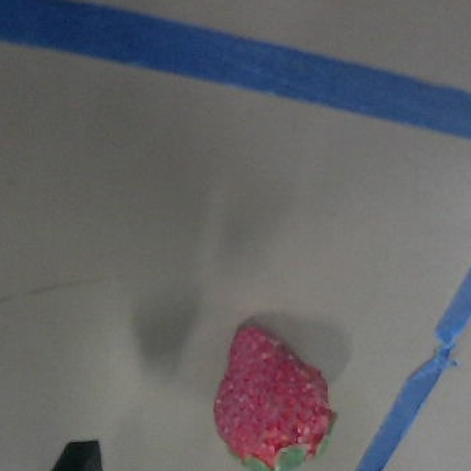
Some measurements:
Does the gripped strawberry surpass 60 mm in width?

No

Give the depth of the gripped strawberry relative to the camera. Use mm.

Around 154 mm

